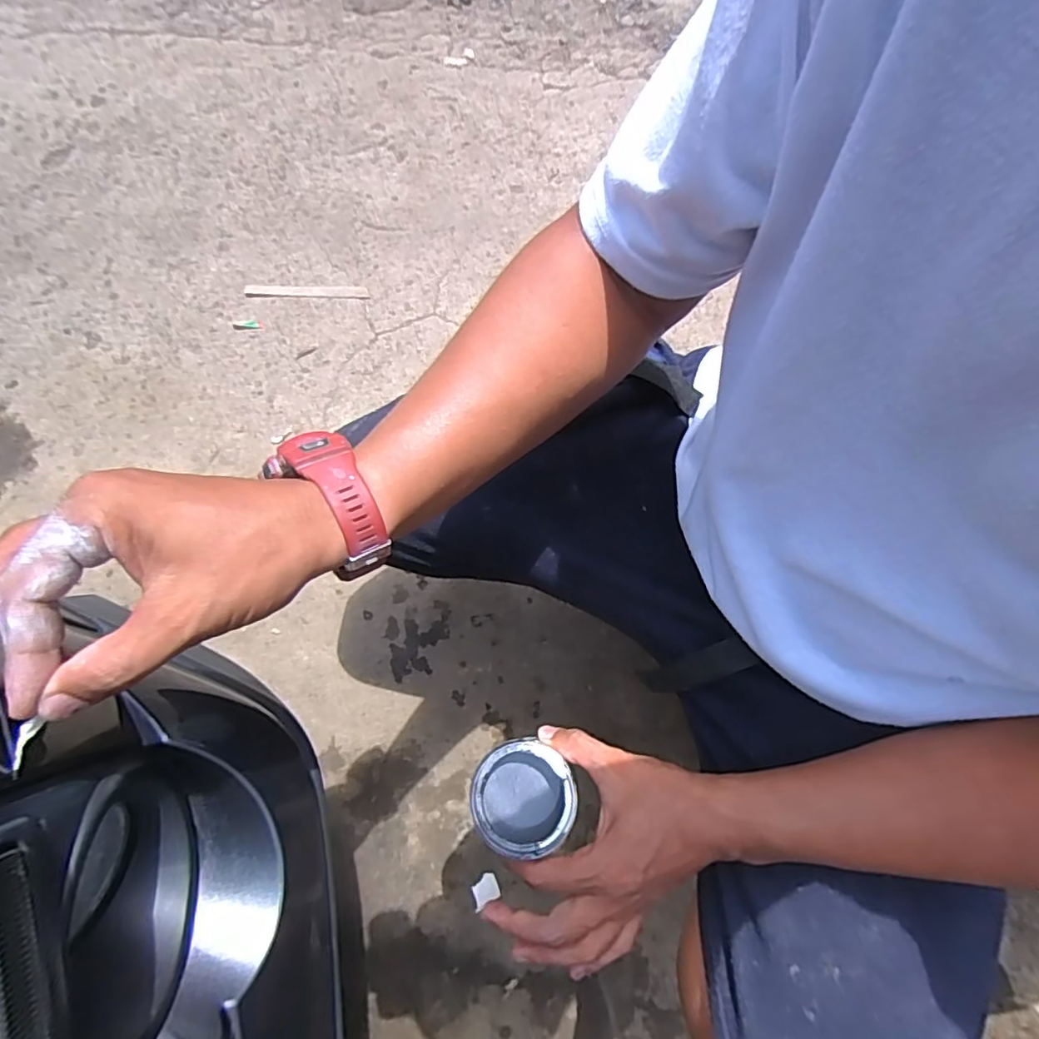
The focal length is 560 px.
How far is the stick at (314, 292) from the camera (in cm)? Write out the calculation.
Edges: (243, 292), (369, 293)
Real size ≈ 20.7 cm
Size in pixels = sqrt((369 - 243)^2 + (293 - 292)^2) = 126 px
Depth = focal length * real size / size in pixels = 560 * 20.7 / 126 = 92.0 cm
